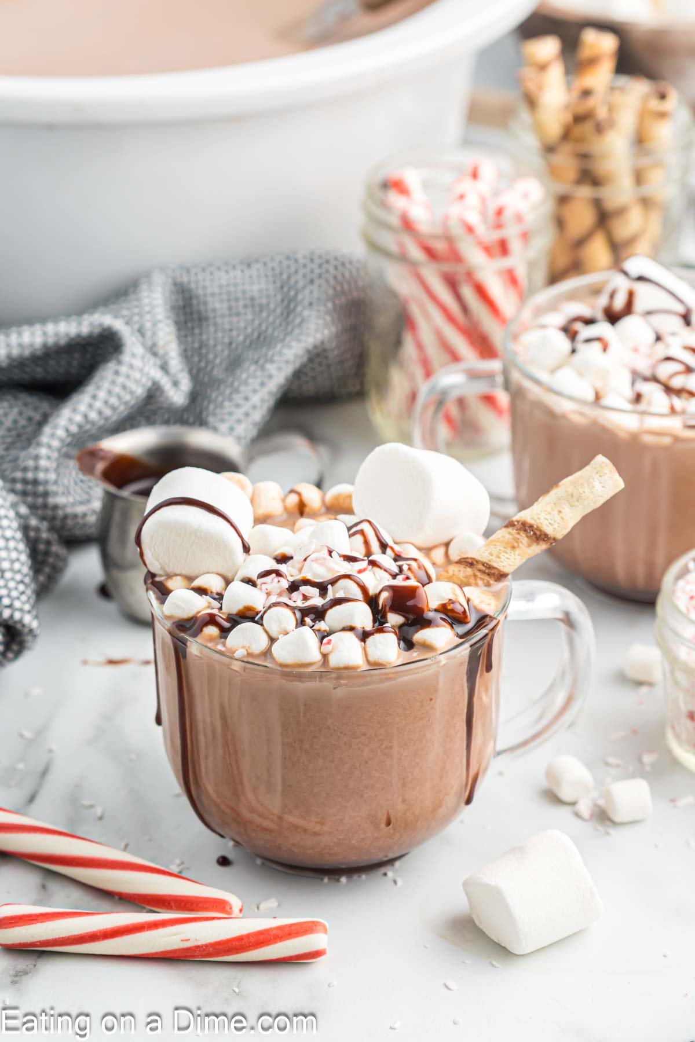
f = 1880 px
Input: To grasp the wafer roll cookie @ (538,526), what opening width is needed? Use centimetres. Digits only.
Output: 1.2
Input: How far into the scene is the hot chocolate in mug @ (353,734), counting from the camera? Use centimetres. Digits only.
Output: 50.2
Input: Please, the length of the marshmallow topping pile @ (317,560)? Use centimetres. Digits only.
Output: 9.2
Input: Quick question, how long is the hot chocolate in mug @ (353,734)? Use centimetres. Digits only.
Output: 11.5
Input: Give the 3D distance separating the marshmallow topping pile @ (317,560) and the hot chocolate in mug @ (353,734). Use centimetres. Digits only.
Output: 4.8
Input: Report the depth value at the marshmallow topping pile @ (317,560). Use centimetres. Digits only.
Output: 50.9
